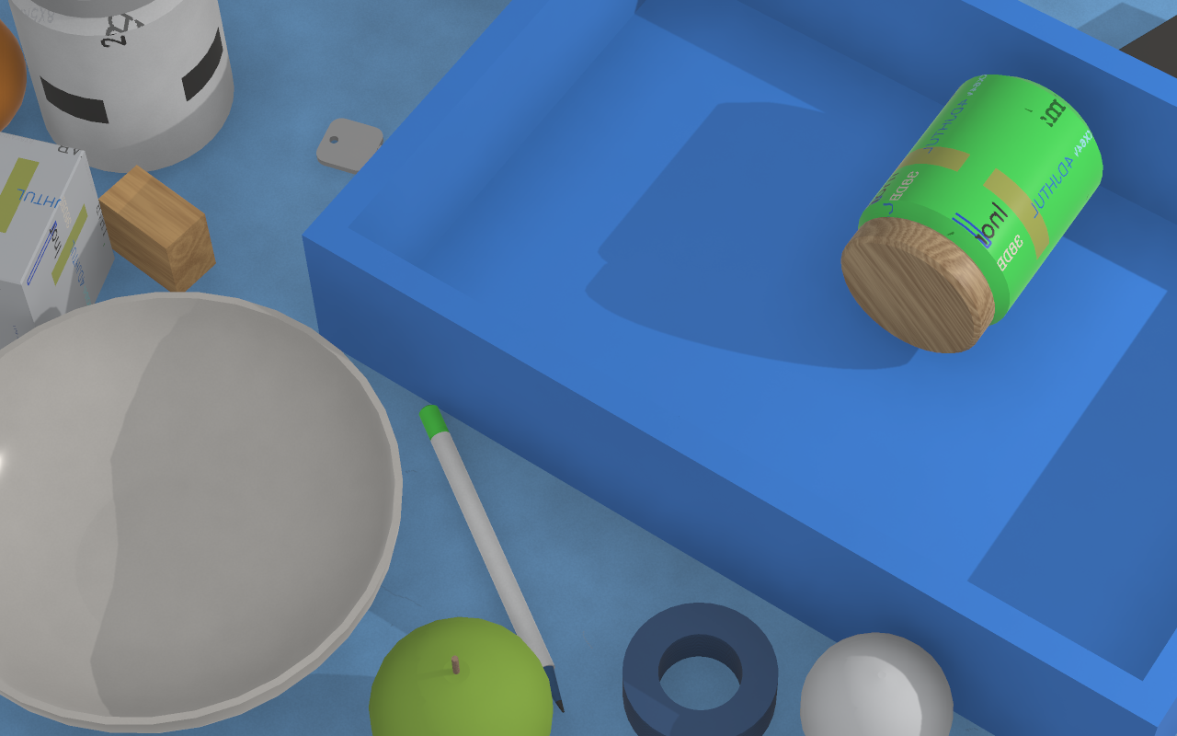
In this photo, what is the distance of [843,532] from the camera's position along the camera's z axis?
1.031 metres

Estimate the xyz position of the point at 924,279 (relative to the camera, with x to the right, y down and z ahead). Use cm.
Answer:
(13.3, -3.5, 111.2)

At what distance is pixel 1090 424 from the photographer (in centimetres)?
113.8

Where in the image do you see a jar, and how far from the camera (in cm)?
(972,212), 111.0 cm

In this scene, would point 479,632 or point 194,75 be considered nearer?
point 479,632

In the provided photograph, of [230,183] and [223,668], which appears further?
[230,183]

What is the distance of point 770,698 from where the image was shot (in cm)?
105.7

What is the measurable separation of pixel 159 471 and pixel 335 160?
168mm

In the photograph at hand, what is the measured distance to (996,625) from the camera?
3.313ft

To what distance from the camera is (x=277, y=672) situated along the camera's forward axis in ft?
3.500

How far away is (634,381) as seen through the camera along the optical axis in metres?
1.153

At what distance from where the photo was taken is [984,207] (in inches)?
43.80

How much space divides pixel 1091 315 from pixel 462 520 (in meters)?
0.276

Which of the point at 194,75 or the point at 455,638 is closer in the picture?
the point at 455,638

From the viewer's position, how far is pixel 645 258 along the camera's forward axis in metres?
1.186

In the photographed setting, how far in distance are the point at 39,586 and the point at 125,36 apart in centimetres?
22.4

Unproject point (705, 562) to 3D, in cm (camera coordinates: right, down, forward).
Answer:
(4.6, 7.7, 110.8)

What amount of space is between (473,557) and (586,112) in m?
0.223
